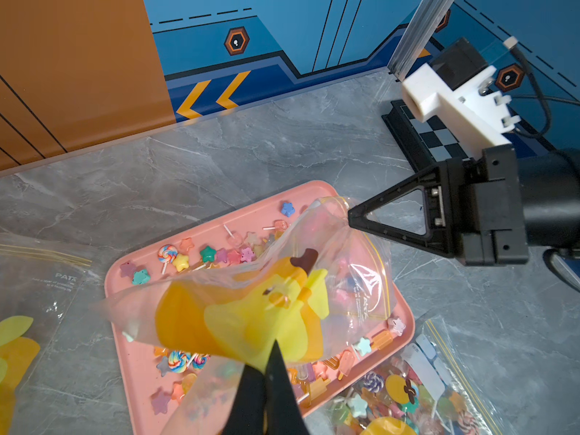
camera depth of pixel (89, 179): 14.5 in.
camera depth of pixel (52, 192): 13.7 in.
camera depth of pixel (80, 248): 12.8 in.
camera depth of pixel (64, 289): 11.8 in.
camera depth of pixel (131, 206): 14.4 in.
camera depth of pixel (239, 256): 14.2 in.
